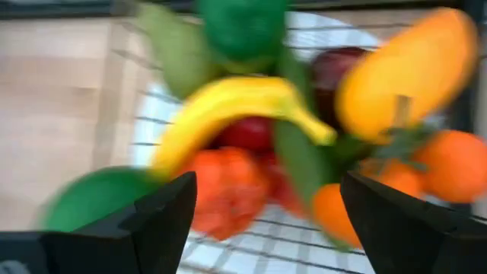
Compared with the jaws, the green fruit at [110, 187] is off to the left.
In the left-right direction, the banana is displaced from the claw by 0.7 inches left.
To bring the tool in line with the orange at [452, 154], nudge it right.
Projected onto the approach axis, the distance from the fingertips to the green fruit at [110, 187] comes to 1.5 inches.
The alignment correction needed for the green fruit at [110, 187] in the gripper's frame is 3.8 inches left and 1.1 inches down.
